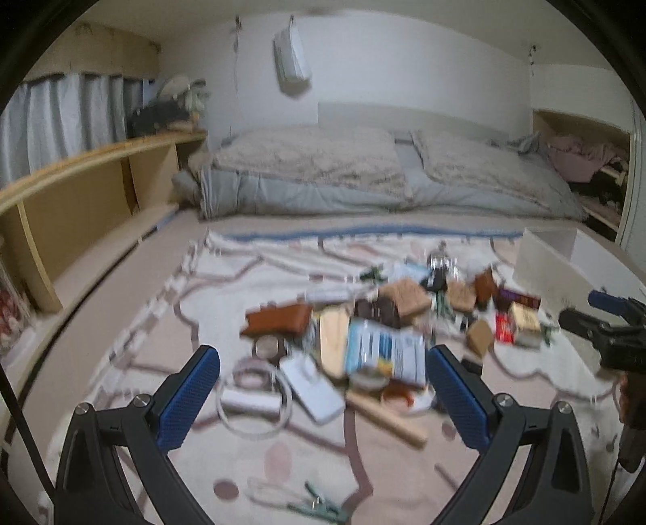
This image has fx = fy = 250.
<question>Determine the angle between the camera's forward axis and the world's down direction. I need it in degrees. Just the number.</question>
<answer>59</answer>
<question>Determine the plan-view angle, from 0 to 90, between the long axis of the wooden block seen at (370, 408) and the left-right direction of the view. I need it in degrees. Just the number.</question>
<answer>42</answer>
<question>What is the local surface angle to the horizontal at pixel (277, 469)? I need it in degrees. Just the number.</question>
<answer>0</answer>
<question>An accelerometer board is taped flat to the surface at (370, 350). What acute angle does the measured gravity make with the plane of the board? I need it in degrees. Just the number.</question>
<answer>78</answer>
